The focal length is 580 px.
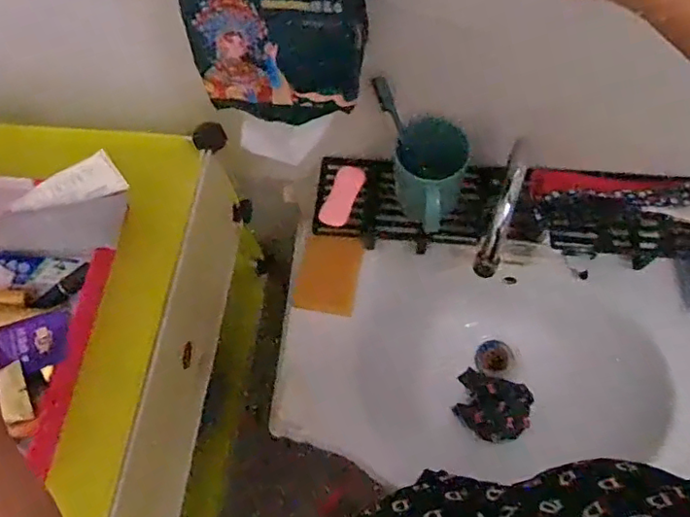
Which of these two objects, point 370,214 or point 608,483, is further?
point 370,214

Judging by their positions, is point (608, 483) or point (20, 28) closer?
point (608, 483)

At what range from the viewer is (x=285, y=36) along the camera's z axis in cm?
46.1

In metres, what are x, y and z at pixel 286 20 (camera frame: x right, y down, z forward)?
(-0.046, -0.186, 0.452)

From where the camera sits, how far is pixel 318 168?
749mm

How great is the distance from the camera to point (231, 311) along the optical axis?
752 mm

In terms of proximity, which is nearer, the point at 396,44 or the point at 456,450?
the point at 456,450

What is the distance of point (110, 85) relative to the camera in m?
0.696

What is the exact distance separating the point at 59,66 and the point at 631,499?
2.278 ft

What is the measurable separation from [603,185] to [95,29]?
620mm

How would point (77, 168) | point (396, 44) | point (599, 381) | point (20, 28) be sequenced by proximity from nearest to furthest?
1. point (77, 168)
2. point (20, 28)
3. point (599, 381)
4. point (396, 44)

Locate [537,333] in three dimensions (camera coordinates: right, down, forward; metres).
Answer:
(0.262, 0.102, 0.785)

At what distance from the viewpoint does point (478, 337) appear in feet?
2.628

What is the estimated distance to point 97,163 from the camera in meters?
0.570

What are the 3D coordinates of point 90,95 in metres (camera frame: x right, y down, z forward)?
(-0.306, -0.196, 0.696)

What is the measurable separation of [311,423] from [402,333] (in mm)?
172

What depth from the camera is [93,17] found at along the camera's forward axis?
2.138ft

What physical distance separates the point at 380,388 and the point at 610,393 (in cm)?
29.9

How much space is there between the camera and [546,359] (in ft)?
2.570

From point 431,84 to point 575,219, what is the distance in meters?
0.369

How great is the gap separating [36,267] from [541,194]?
569mm

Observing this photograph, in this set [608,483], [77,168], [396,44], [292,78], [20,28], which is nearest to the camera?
[608,483]

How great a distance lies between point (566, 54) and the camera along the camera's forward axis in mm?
835
